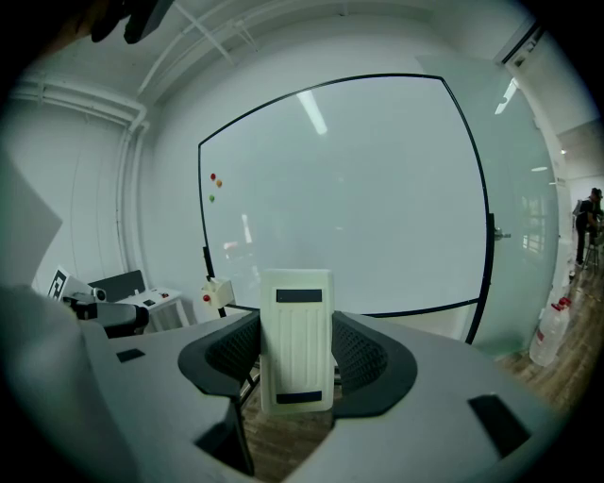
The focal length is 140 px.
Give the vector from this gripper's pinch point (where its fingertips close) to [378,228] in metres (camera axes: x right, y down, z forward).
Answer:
(0.245, -0.094, 0.291)

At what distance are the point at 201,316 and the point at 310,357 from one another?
4.802 feet

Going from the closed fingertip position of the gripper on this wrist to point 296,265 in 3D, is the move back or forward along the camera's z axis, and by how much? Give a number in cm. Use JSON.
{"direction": "forward", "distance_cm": 39.5}

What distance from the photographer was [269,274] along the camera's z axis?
10.4 cm

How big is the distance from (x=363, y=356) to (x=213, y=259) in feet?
2.476

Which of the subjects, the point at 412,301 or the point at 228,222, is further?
the point at 228,222

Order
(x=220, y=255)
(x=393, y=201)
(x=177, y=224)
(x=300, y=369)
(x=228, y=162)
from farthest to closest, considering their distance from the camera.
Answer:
1. (x=177, y=224)
2. (x=220, y=255)
3. (x=228, y=162)
4. (x=393, y=201)
5. (x=300, y=369)

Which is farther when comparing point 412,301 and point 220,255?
point 220,255

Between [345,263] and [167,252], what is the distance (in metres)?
1.627

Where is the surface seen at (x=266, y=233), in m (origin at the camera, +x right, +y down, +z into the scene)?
(-0.125, -0.033, 0.524)

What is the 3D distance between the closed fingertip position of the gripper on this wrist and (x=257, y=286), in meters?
0.522

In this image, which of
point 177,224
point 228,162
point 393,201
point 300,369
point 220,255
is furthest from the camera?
point 177,224

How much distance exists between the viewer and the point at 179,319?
3.410 ft

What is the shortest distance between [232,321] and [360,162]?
1.589 feet

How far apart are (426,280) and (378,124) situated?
52.8cm

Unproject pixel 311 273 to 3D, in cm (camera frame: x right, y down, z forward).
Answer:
(0.9, 2.3, 10.5)

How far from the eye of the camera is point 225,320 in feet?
0.282

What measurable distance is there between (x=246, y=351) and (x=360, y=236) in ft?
1.362

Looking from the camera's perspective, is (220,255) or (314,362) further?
(220,255)

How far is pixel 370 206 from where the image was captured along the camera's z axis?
0.397 metres

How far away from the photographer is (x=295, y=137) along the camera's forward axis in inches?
17.17

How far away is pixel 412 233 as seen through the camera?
36.4 centimetres

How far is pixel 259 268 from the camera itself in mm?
559

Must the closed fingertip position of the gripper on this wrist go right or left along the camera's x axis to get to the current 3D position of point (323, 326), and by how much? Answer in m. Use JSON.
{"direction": "right", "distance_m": 0.024}

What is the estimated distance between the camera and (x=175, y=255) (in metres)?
1.074

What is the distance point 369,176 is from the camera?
38.5 centimetres

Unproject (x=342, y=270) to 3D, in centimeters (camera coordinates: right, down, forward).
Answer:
(13.8, 9.2, 45.2)
